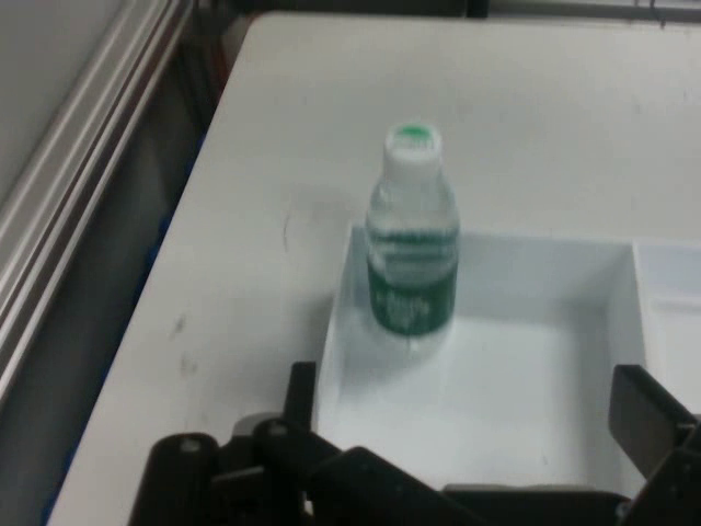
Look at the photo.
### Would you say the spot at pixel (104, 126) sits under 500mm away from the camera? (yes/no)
no

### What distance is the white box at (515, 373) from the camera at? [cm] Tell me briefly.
The camera is separated from the white box at (515, 373) by 46.9cm.

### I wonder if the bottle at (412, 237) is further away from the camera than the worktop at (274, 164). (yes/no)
no

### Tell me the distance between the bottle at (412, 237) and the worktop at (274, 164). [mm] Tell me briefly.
A string stretched from the bottle at (412, 237) to the worktop at (274, 164) would measure 266mm.

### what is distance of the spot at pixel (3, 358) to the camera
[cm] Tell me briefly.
The camera is separated from the spot at pixel (3, 358) by 60.2cm.

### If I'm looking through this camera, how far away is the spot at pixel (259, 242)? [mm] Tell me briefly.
The spot at pixel (259, 242) is at a depth of 561mm.

